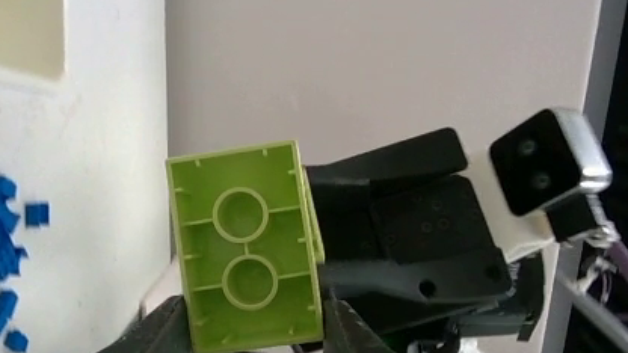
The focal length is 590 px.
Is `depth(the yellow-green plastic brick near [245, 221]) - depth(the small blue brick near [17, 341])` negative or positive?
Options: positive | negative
negative
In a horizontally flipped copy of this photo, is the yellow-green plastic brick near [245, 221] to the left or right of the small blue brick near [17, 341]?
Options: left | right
left
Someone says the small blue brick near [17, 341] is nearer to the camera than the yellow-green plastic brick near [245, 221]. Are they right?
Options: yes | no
no
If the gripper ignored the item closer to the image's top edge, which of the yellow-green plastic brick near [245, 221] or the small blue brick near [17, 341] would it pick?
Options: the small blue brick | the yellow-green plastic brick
the small blue brick
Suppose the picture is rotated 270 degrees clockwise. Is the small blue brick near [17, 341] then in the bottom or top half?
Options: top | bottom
bottom
